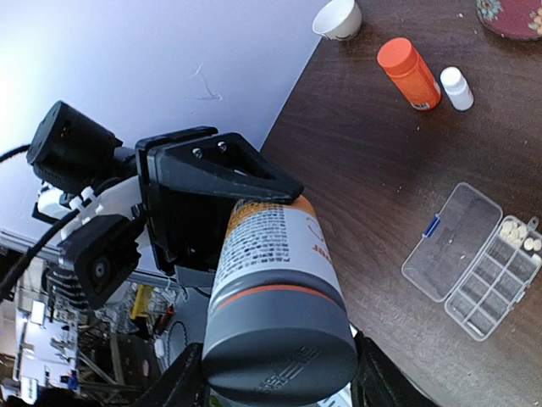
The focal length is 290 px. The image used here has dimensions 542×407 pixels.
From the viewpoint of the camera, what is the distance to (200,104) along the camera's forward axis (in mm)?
629

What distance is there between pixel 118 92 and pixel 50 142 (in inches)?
17.78

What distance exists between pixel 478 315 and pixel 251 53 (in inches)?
26.89

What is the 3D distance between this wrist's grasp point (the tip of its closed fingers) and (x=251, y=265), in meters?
0.035

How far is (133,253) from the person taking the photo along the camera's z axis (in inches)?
5.87

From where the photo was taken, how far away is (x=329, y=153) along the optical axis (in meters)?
0.503

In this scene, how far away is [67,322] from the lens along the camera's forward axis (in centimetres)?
302.6

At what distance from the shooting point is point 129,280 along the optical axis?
0.681 meters

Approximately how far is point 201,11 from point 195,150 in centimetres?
56.2

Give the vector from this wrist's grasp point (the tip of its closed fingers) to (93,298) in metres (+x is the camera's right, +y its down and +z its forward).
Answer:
(-0.092, -0.007, 0.025)

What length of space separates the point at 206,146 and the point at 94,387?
11.720ft

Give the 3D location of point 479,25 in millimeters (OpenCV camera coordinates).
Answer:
(327, -280, 317)

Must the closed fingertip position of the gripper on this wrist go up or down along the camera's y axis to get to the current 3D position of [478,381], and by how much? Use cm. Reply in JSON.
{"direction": "down", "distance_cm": 14.0}

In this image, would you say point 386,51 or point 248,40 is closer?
point 386,51

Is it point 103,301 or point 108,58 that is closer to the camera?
point 103,301

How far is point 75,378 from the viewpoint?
231.1 centimetres

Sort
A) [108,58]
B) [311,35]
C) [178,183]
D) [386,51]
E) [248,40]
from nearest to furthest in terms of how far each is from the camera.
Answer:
1. [178,183]
2. [386,51]
3. [108,58]
4. [248,40]
5. [311,35]

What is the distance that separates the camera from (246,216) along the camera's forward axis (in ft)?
0.437

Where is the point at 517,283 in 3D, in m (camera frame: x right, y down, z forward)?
(0.252, 0.086, 0.217)

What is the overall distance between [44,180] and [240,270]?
0.195 metres

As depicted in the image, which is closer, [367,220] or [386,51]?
[386,51]

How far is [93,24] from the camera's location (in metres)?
0.435

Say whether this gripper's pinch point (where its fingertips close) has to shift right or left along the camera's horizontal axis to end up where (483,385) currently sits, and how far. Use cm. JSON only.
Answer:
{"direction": "right", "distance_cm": 22.2}

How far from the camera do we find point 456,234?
0.968 feet

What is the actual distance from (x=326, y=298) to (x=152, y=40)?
25.13 inches

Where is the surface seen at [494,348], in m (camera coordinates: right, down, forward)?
(0.234, 0.156, 0.215)

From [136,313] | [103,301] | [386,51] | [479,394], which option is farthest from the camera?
[136,313]
